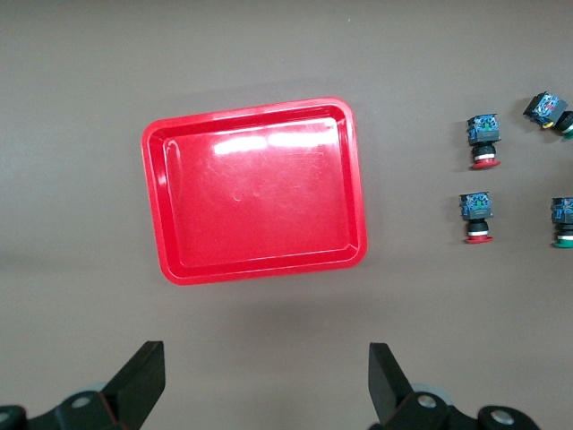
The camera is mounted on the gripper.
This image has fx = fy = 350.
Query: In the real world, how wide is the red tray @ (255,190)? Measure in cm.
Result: 32.9
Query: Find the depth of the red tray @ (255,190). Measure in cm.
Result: 56.7
